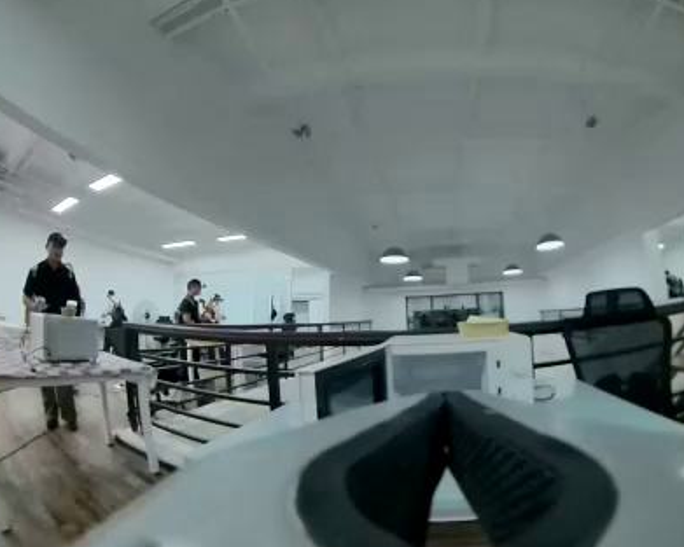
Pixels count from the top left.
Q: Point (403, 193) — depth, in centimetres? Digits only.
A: 423.3
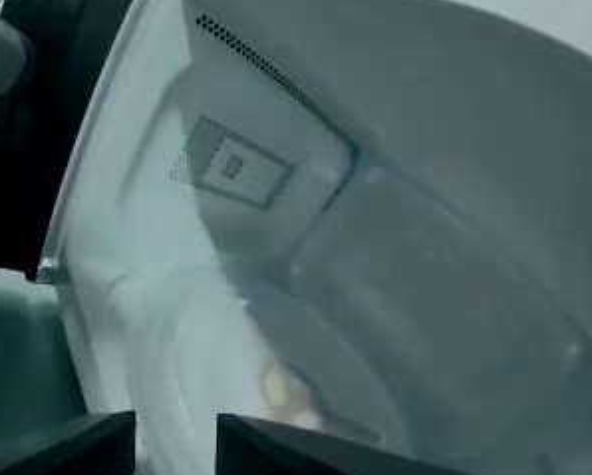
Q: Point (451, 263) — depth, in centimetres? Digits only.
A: 29.7
